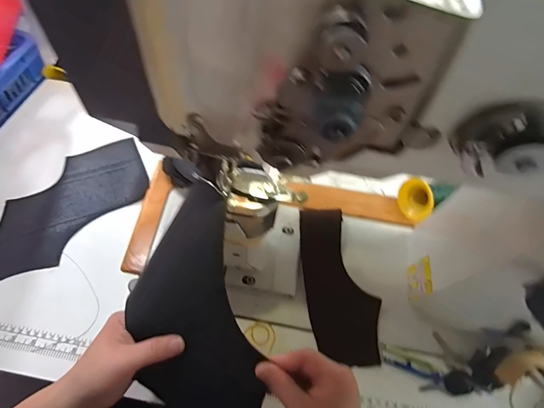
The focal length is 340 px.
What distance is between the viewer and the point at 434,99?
156 mm

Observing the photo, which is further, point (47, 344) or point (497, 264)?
point (47, 344)

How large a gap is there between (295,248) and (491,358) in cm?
27.3

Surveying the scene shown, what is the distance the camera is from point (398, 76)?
14.8 centimetres

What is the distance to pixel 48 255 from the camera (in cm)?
45.1

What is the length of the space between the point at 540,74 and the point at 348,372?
266 mm

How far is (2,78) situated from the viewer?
576 millimetres

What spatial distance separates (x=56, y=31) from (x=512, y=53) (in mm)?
197

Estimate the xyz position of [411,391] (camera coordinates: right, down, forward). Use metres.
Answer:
(0.166, 0.227, 0.424)

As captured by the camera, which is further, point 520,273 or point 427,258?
point 427,258

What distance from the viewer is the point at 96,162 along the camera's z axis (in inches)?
22.15

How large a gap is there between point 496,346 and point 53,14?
56.8cm

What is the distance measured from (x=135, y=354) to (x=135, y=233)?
22.6cm

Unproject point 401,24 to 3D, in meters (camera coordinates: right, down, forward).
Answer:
(0.047, -0.066, 0.128)

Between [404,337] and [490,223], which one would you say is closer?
[490,223]

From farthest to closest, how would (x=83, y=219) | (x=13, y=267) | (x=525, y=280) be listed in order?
1. (x=83, y=219)
2. (x=13, y=267)
3. (x=525, y=280)

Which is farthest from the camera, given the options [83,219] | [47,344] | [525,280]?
[83,219]

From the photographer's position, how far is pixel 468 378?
434 millimetres

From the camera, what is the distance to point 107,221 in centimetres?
50.5

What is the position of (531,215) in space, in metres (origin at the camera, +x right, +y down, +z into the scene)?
(0.216, 0.010, 0.303)

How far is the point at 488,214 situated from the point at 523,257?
0.184ft

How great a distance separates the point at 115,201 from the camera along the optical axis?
0.522 metres

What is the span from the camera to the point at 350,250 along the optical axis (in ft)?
1.675
